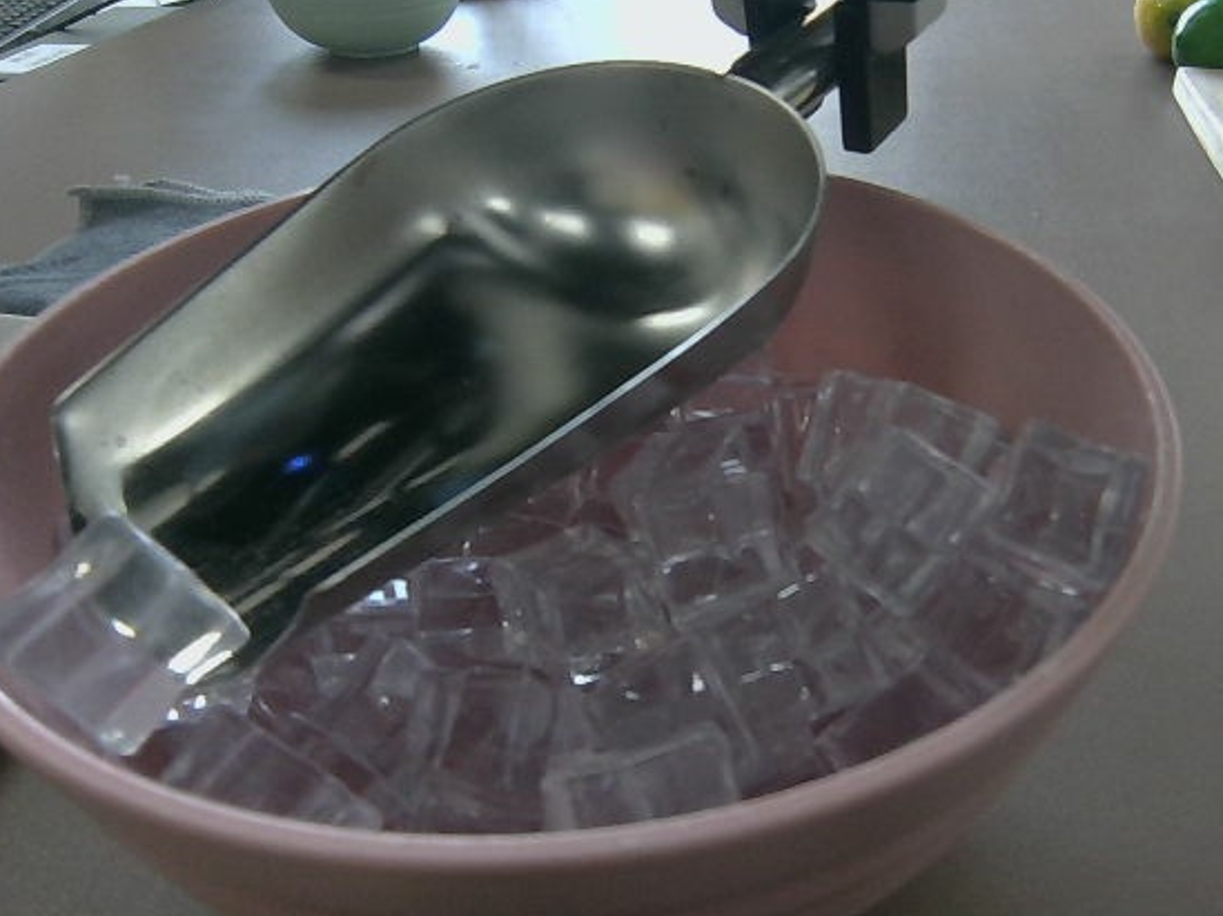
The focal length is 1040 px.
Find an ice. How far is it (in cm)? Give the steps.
Location: (105, 640)
Endpoints: (45, 570), (174, 706)
Size in pixels = √((174 - 45)² + (706 - 570)²) = 187 px
Physical size ≈ 2.7 cm
Distance from the camera = focal length · physical size / size in pixels = 1040 · 2.7 / 187 = 15.0 cm
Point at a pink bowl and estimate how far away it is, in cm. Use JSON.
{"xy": [685, 899], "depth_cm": 11.0}
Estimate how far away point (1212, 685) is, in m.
0.245
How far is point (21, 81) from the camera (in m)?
0.651
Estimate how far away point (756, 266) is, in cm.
20.3
